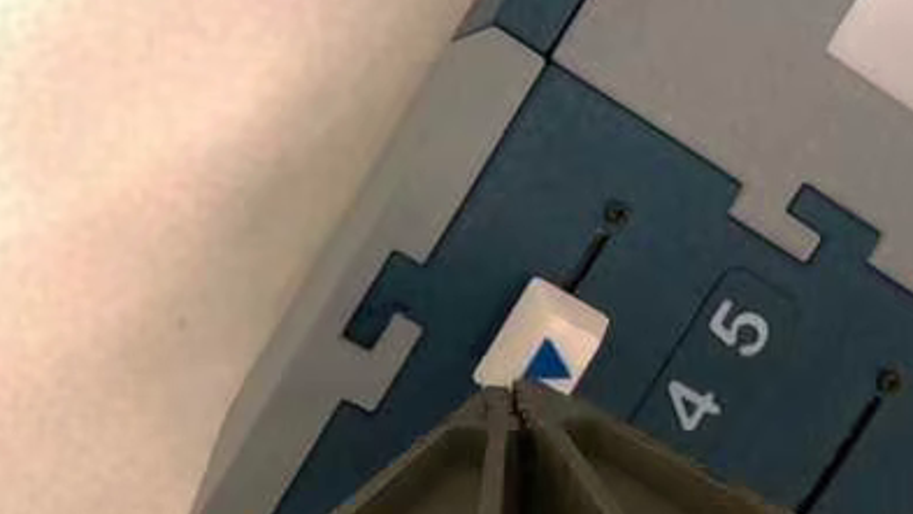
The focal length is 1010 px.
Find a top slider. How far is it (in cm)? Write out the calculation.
Position in the image: (544, 340)
Opposite edges: (502, 326), (582, 373)
Size in pixels = sqrt((582 - 502)^2 + (373 - 326)^2) = 93 px
True size ≈ 1.4 cm
Distance from the camera = focal length * true size / size in pixels = 1010 * 1.4 / 93 = 15.2 cm
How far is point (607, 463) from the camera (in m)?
0.107
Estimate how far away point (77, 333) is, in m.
0.239
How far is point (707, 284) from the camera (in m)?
0.162
